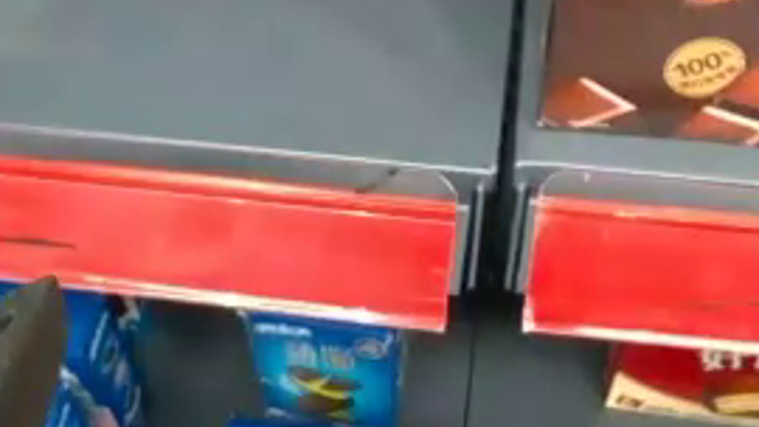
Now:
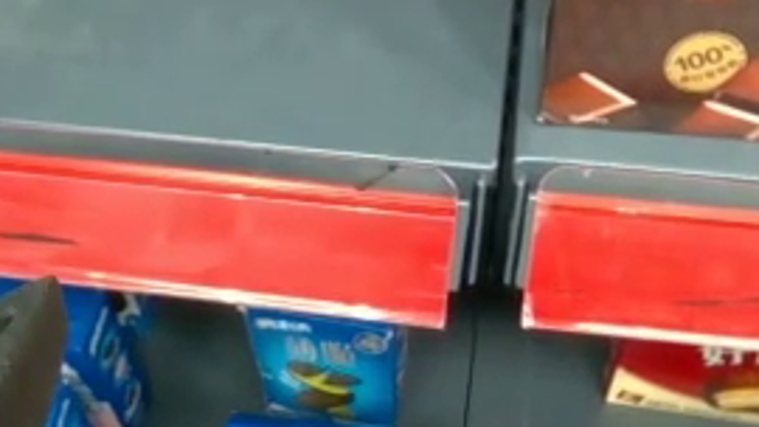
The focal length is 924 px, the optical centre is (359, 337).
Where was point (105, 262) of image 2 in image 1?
[104, 266]
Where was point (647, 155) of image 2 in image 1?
[647, 160]
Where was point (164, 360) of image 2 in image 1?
[163, 365]
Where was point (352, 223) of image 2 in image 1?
[353, 227]
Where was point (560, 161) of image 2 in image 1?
[560, 166]
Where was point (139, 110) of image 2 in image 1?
[141, 115]
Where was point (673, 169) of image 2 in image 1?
[672, 174]
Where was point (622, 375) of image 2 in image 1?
[621, 379]
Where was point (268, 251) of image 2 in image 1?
[269, 255]
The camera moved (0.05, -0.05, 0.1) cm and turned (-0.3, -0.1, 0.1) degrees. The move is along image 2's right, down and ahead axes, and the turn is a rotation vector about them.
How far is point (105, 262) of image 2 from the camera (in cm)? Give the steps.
In image 1: (104, 266)
Lens distortion: small
With the camera's turn undone = (104, 266) rotated by (0.3, 0.1, -0.1) degrees = (106, 262)
Shift in x = 106 - 105 = 1 px, too small to triangulate
Depth ≈ 29.8 cm
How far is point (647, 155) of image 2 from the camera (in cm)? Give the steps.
In image 1: (647, 160)
Lens distortion: small
With the camera's turn undone = (647, 160) rotated by (0.3, 0.1, -0.1) degrees = (649, 154)
Shift in x = 649 - 647 = 2 px, too small to triangulate
Depth ≈ 25.8 cm
